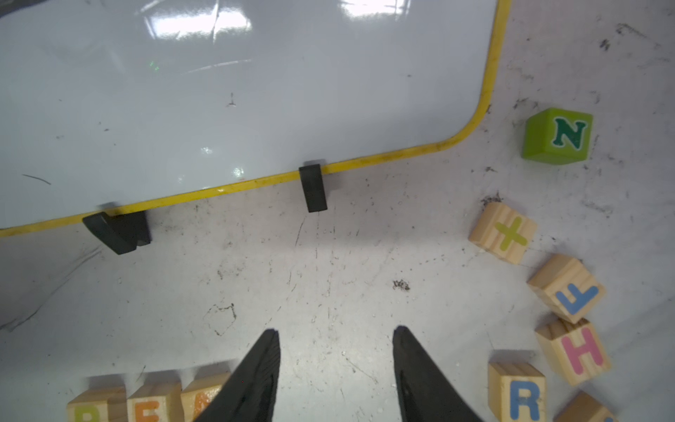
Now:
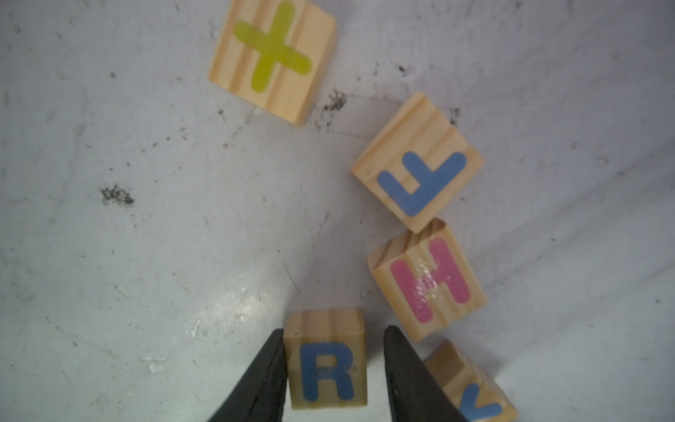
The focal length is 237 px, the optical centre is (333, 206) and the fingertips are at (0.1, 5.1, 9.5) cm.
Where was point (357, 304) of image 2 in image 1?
[527, 361]
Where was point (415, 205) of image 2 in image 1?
[573, 309]
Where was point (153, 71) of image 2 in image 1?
[433, 227]
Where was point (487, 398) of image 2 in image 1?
out of view
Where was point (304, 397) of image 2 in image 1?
[510, 416]
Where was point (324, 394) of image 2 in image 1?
[522, 415]
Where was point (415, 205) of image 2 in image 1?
[574, 309]
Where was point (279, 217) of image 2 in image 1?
[487, 305]
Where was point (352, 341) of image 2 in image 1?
[539, 382]
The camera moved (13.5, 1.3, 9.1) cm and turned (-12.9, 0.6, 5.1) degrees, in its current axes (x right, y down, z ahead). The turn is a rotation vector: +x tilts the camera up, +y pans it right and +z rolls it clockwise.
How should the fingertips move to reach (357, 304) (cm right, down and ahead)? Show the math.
Match in image 1: (527, 361)
Lens distortion: small
Corrected for the turn = (527, 361) rotated by (12.9, -0.6, -5.1) degrees = (513, 278)
Shift in x = 513 - 357 = 156 px
Pixels from centre = 513 - 333 = 180 px
Depth = (focal length * move right - pixels from centre * move ahead) / shift = (237 * 13.5 - 180 * 9.1) / 156 = (3199.5 - 1638) / 156 = 1561.5 / 156 = 10.0 cm
Right of the camera: about 1.0 cm
Down from the camera: about 3.9 cm
Offset = (right, down, depth) - fingertips = (1.0, 3.9, 10.0) - (0.1, 5.1, 9.5) = (0.9, -1.2, 0.5) cm
Between the fingers? maybe
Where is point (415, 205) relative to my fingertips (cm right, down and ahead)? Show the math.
Match in image 1: (573, 309)
Lens distortion: small
Corrected for the turn = (573, 309) rotated by (12.9, -0.6, -5.1) degrees = (560, 230)
Shift in x = 560 - 415 = 145 px
Pixels from centre = 560 - 333 = 227 px
Depth = (focal length * move right - pixels from centre * move ahead) / shift = (237 * 13.5 - 227 * 9.1) / 145 = (3199.5 - 2065.7) / 145 = 1133.8 / 145 = 7.8 cm
Right of the camera = (x - centre x) * depth / focal length = (415 - 333) * 7.8 / 237 = 2.7 cm
Down from the camera = (y - centre y) * depth / focal length = (205 - 206) * 7.8 / 237 = 0.0 cm
Offset = (right, down, depth) - fingertips = (2.7, 0.0, 7.8) - (0.1, 5.1, 9.5) = (2.6, -5.1, -1.7) cm
Between the fingers? no
